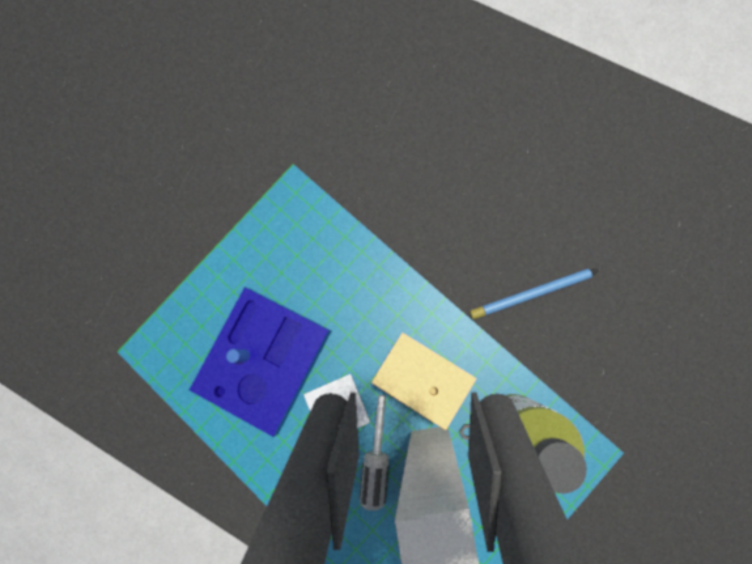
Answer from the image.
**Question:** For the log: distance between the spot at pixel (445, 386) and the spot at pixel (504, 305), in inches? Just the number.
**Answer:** 4.4

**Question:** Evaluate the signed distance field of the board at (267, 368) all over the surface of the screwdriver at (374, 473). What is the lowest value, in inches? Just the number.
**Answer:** 2.8

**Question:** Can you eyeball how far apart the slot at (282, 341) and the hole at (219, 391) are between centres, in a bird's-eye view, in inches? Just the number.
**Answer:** 3.0

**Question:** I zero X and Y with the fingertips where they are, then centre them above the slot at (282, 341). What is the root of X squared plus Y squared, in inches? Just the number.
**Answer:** 5.4

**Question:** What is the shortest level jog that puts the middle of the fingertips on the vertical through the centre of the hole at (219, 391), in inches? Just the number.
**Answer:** 7.7

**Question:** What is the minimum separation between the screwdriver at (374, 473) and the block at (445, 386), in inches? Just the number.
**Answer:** 0.5

